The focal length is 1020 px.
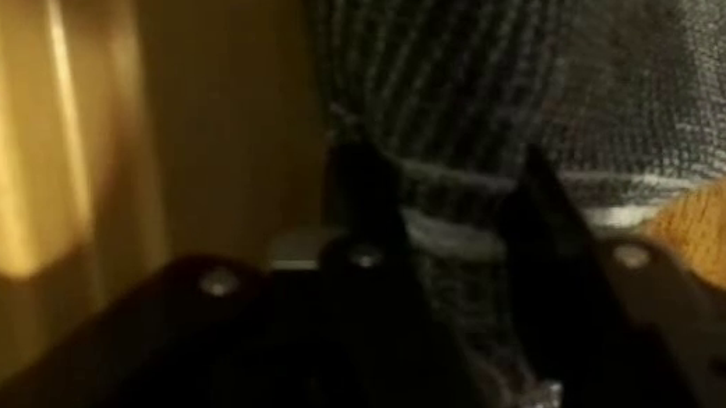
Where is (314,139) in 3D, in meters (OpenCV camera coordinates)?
(-0.009, -0.011, 0.176)

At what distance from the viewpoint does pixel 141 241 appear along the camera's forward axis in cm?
12.9

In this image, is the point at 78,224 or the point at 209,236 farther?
the point at 209,236

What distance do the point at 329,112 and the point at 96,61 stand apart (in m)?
0.06

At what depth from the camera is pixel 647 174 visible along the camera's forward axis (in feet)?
0.60

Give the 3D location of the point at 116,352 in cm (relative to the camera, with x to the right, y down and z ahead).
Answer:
(-2.6, 1.6, 10.6)

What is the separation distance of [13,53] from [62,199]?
0.02 m

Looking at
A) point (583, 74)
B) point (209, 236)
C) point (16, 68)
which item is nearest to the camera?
point (16, 68)

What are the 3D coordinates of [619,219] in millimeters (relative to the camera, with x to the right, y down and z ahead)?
(44, 2, 182)

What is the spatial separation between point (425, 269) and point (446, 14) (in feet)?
0.13

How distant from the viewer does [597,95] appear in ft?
0.56

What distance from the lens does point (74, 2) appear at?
0.372ft

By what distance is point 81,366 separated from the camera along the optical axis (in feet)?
0.34

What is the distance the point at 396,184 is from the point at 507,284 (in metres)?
0.02

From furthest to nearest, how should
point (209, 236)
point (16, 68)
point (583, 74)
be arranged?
point (583, 74)
point (209, 236)
point (16, 68)

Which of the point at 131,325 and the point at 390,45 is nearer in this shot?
the point at 131,325

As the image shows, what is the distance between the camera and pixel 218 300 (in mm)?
117

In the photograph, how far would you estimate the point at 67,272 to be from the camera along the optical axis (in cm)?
12.1

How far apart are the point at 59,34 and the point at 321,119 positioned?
0.07 m

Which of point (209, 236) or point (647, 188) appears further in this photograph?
point (647, 188)

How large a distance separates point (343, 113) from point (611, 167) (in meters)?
0.05

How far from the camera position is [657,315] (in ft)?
0.38

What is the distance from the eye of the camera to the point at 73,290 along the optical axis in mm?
122
